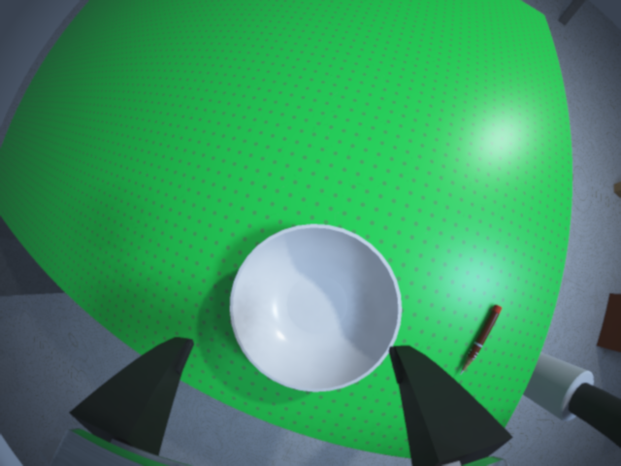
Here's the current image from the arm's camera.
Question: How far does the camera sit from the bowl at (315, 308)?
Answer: 27.6cm.

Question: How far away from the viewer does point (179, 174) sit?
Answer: 31.3cm.

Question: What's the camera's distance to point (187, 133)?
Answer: 31.9cm.

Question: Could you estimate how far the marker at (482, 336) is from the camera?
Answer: 24.8cm.

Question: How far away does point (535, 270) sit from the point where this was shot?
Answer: 25.9cm.

